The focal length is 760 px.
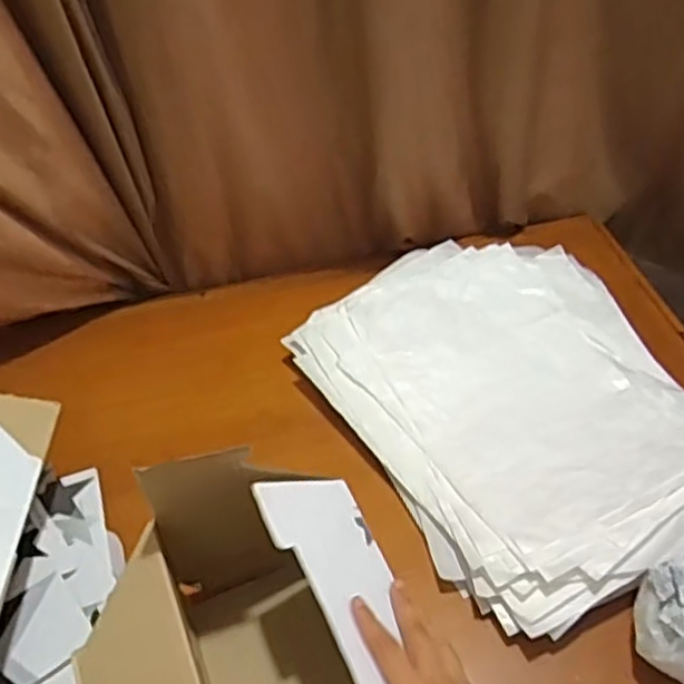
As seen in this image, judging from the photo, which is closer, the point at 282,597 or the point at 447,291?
the point at 282,597

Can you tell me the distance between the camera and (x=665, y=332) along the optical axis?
33.17 inches

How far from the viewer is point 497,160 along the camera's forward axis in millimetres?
887

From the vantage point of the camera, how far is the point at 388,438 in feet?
2.38

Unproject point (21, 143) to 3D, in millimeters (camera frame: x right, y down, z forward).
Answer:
(-288, -179, 721)

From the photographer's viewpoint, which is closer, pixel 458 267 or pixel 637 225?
pixel 458 267

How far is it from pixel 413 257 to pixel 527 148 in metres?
0.18

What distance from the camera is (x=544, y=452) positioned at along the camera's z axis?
0.71m

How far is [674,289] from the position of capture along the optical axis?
6.554 feet

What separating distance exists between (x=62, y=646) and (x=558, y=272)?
614mm

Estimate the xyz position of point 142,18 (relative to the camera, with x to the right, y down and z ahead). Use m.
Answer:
(-0.168, -0.274, 0.673)

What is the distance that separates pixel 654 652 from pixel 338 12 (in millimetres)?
609

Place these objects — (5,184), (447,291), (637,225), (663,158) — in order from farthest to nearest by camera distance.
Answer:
(637,225) > (663,158) > (447,291) > (5,184)

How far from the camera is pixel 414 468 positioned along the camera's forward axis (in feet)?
2.30

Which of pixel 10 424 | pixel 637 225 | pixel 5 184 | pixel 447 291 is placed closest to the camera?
pixel 10 424

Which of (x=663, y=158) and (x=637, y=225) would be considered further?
(x=637, y=225)

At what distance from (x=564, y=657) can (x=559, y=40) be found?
2.027 ft

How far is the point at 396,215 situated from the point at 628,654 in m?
0.53

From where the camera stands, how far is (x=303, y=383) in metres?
0.80

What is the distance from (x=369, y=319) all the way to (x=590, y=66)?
1.261 ft

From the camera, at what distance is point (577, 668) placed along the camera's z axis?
1.904ft

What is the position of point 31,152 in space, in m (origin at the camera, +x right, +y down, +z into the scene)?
(-0.283, -0.174, 0.732)

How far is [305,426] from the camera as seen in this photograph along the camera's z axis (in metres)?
0.78
